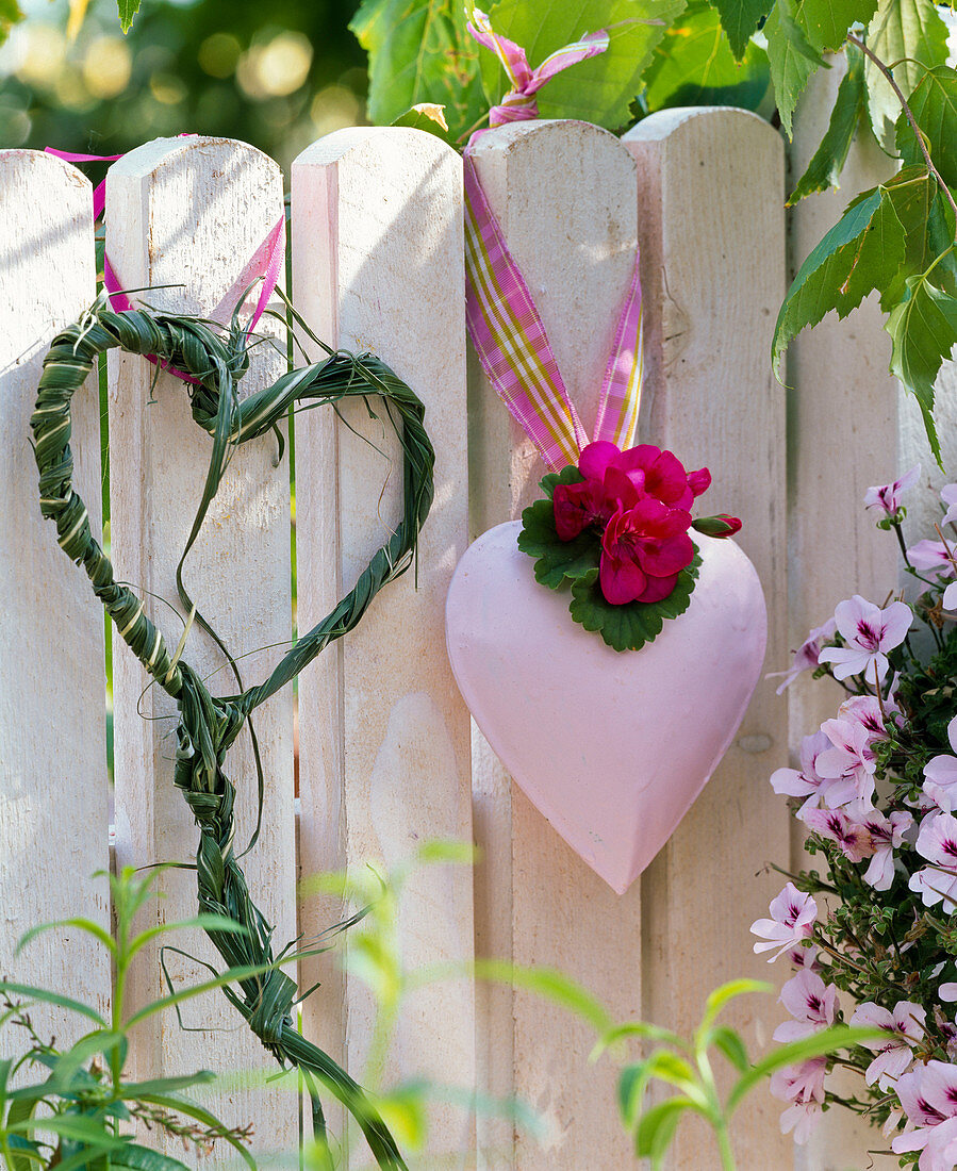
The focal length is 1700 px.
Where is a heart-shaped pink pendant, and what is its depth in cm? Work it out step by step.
Location: (604, 697)
Endpoints: (448, 595), (712, 768)
Span in pixels = sqrt((712 - 448)^2 + (768 - 595)^2) = 316 px
Real span ≈ 13.9 cm
Distance from the camera = focal length * real span / span in pixels = 1700 * 13.9 / 316 = 74.8 cm
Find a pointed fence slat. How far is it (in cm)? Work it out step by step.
Location: (398, 642)
Endpoints: (370, 129), (433, 1155)
Span in pixels = sqrt((433 - 370)^2 + (1155 - 129)^2) = 1028 px
Real span ≈ 46.9 cm
Distance from the camera = focal length * real span / span in pixels = 1700 * 46.9 / 1028 = 77.6 cm
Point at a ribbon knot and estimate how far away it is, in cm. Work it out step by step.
Location: (524, 71)
Endpoints: (506, 73), (607, 47)
Span in pixels = sqrt((607 - 506)^2 + (73 - 47)^2) = 104 px
Real span ≈ 5.1 cm
Distance from the camera = focal length * real span / span in pixels = 1700 * 5.1 / 104 = 83.4 cm
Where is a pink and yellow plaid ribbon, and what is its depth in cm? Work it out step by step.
Location: (514, 304)
Endpoints: (482, 13), (567, 463)
Span in pixels = sqrt((567 - 482)^2 + (463 - 13)^2) = 458 px
Real span ≈ 21.4 cm
Distance from the camera = focal length * real span / span in pixels = 1700 * 21.4 / 458 = 79.4 cm
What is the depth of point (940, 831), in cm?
69.5
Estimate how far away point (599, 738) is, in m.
0.742
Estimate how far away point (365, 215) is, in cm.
75.9
